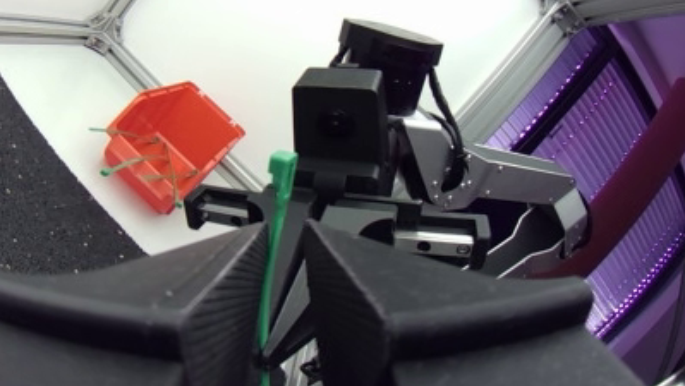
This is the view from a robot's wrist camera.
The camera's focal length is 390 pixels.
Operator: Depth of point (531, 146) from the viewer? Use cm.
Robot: 241.2
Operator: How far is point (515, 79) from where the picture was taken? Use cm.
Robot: 70.5
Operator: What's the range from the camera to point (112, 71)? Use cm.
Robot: 68.5
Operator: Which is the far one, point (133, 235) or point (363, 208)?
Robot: point (133, 235)
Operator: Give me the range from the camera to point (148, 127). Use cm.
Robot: 59.7
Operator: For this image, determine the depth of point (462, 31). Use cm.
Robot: 70.9
